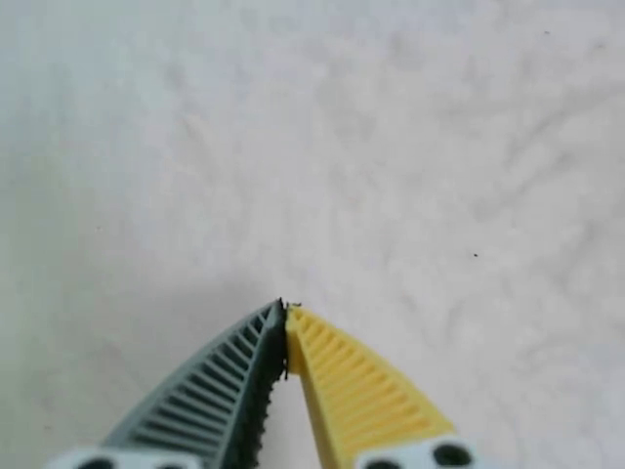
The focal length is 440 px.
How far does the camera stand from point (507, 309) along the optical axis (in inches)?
5.61

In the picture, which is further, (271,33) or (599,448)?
(271,33)

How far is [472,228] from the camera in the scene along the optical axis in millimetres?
149

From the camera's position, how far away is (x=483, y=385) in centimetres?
13.8

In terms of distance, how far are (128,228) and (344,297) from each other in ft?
0.263

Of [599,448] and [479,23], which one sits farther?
[479,23]

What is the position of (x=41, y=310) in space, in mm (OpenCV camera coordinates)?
(-94, 25, 152)

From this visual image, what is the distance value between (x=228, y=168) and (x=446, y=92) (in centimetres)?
8.4

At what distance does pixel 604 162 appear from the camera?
15.1 cm

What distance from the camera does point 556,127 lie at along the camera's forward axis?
0.510 ft

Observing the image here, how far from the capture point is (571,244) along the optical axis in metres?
0.146

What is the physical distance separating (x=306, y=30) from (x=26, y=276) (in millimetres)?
136

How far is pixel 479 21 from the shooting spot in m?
0.167

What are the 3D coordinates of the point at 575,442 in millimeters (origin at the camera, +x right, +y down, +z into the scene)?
(79, 62, 133)

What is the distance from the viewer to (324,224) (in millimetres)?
153

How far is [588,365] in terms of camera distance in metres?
0.137

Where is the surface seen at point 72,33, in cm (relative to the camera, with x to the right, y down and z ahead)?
(-9.7, -8.2, 17.8)

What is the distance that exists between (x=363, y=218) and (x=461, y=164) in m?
0.039

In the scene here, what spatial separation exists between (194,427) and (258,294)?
0.066m

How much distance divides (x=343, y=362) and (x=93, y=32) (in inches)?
6.44

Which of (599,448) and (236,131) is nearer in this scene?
(599,448)
